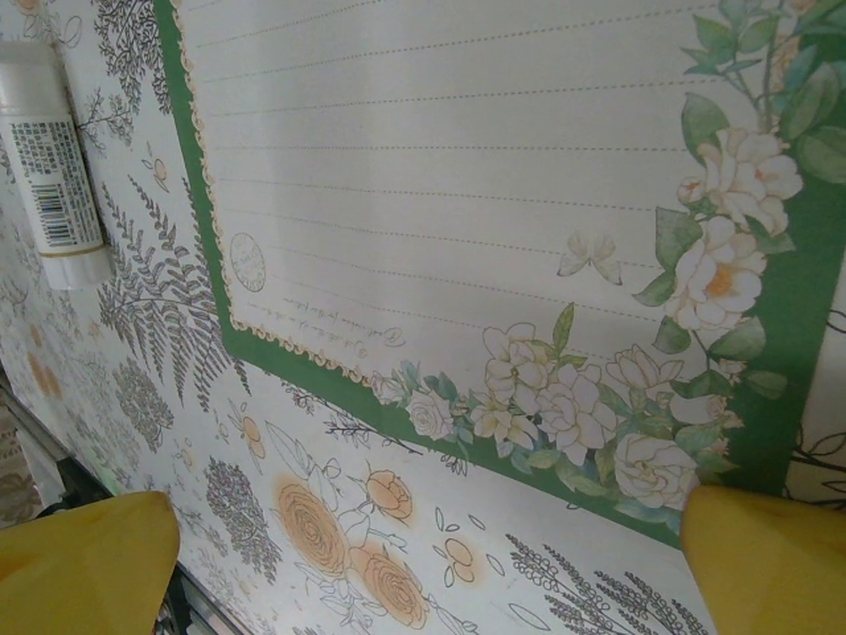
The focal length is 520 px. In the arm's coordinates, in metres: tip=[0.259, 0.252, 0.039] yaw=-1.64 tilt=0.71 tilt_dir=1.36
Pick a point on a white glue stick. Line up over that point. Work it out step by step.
White glue stick: at (36, 122)
Going straight down, the gripper lands at: (516, 443)
Offset right in the picture ~ -0.207 m
Offset up in the picture ~ 0.073 m
Picture right, in the arm's axes = (cos(yaw), sin(yaw)) = (cos(-1.64), sin(-1.64)) = (-0.069, -0.998)
Picture up, in the arm's axes = (-sin(yaw), cos(yaw)) = (0.998, -0.069)
Move = offset right * picture right + offset up * picture up = -0.207 * (-0.069, -0.998) + 0.073 * (0.998, -0.069) = (0.087, 0.202) m
Goal = tip + move = (0.259, 0.252) + (0.087, 0.202) = (0.346, 0.454) m
Distance to move = sqrt(0.087**2 + 0.202**2) = 0.220 m
Lined up to begin with (within 0.02 m)? 0.220 >= 0.02, so no
